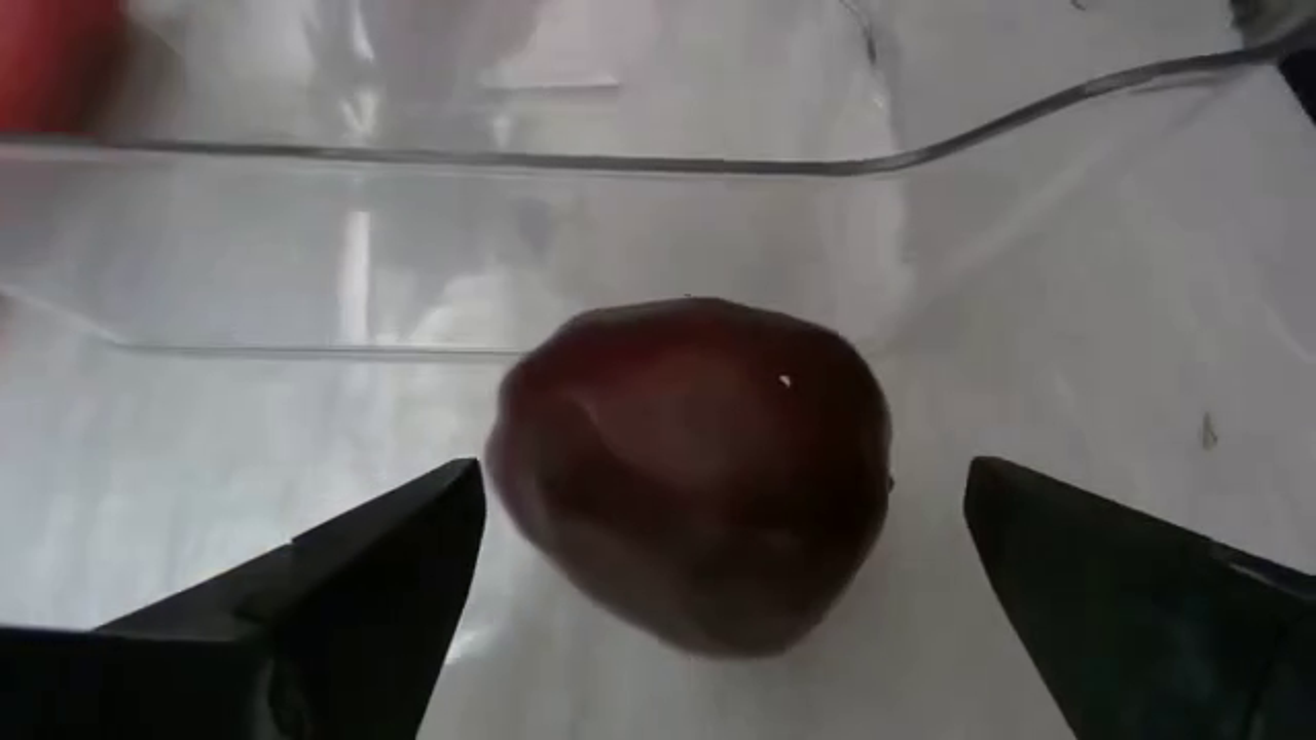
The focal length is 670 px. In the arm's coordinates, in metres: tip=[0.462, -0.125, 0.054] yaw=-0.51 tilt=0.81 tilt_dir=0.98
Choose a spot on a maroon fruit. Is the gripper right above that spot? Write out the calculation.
Maroon fruit: pixel (687, 449)
Where the gripper would land: (726, 492)
Gap right in the picture ~ -0.008 m
Gap up in the picture ~ 0.001 m
Picture right, in the arm's axes = (cos(yaw), sin(yaw)) = (cos(-0.51), sin(-0.51)) = (0.873, -0.488)
Picture up, in the arm's axes = (-sin(yaw), cos(yaw)) = (0.488, 0.873)
Move = gap right * picture right + gap up * picture up = -0.008 * (0.873, -0.488) + 0.001 * (0.488, 0.873) = (-0.006, 0.005) m
Target = tip + move = (0.462, -0.125) + (-0.006, 0.005) = (0.456, -0.120) m
Length of the move = sqrt((-0.006)**2 + 0.005**2) = 0.008 m
Lined up (within 0.02 m)? 0.008 < 0.02, so yes
